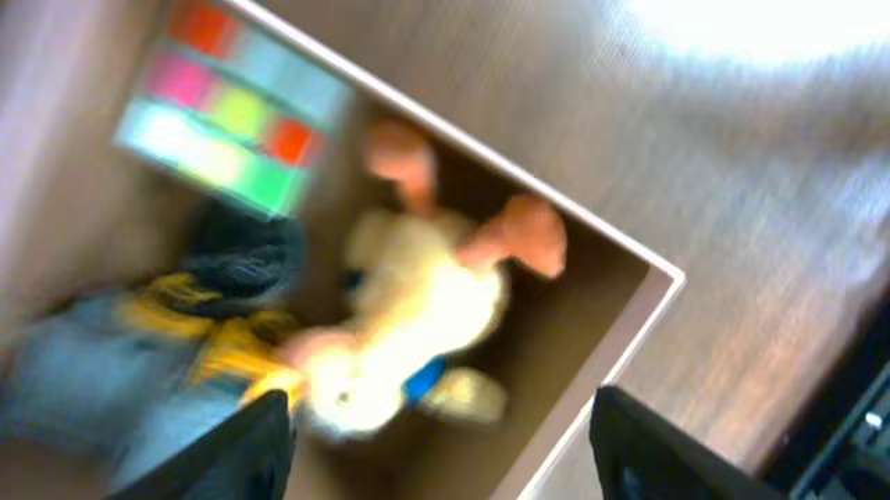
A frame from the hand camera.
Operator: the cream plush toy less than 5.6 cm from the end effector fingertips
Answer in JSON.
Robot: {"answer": false}
